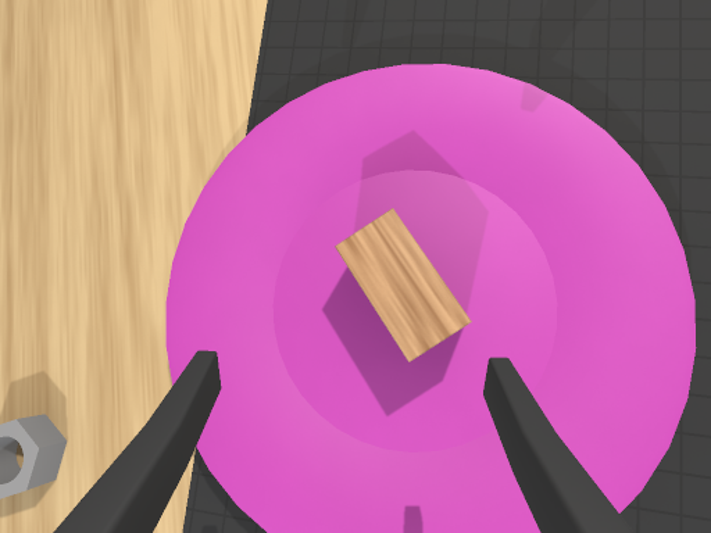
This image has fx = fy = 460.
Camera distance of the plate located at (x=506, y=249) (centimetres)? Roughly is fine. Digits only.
20
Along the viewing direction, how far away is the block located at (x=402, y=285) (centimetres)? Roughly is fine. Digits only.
17
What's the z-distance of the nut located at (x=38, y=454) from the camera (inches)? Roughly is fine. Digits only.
8
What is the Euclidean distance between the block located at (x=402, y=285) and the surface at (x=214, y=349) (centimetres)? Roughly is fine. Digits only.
9
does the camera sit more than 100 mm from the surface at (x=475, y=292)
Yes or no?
Yes
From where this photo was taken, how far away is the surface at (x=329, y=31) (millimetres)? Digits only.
241
